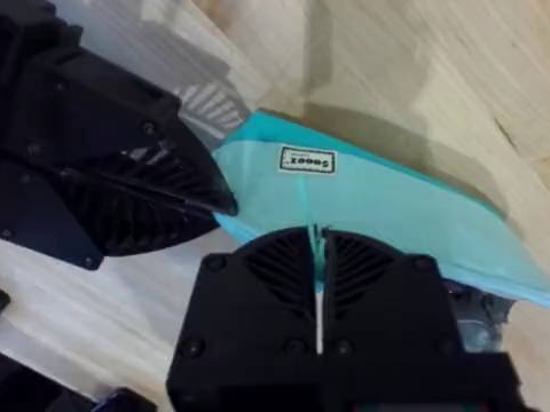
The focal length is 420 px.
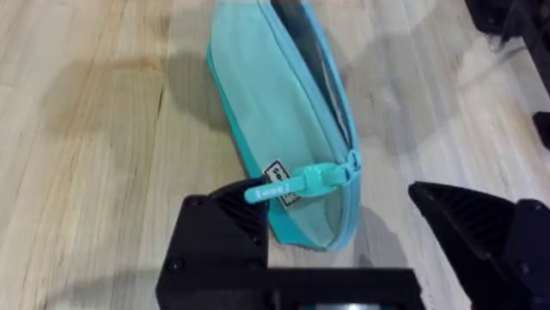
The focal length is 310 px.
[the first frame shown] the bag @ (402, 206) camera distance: 21.6 cm.
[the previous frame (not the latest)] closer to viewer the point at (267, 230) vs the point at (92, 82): The point at (92, 82).
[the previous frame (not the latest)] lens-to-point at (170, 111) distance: 17.9 cm.
